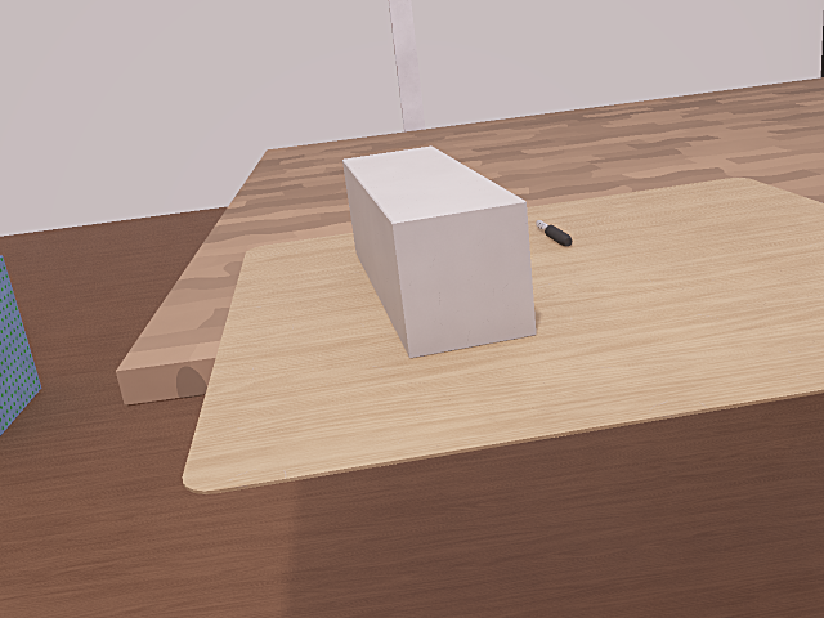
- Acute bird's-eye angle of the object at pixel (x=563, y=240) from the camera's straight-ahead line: 9 degrees
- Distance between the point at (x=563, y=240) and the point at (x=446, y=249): 21.6 centimeters
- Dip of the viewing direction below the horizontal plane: 19 degrees
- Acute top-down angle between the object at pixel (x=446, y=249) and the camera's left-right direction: 79 degrees
